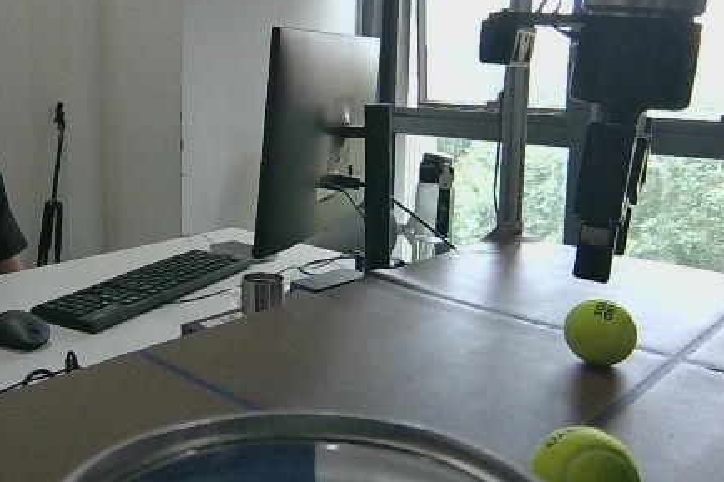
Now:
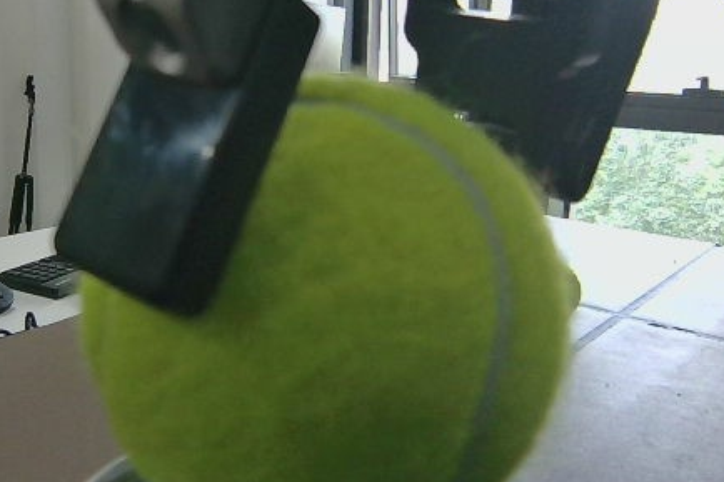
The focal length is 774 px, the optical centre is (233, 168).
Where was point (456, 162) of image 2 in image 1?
moved
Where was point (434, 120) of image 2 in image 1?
moved
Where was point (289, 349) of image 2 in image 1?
moved
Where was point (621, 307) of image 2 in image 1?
[677, 350]
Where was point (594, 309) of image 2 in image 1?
[650, 352]
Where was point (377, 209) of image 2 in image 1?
moved
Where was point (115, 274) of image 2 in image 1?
moved
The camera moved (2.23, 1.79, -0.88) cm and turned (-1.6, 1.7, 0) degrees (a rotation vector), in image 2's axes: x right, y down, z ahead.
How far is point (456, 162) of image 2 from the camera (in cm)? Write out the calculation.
In image 1: it moved, so can't triangulate
Depth by eye ≈ 11.9 cm
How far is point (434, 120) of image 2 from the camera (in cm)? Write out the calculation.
In image 1: it moved, so can't triangulate
Depth by eye ≈ 12.3 cm
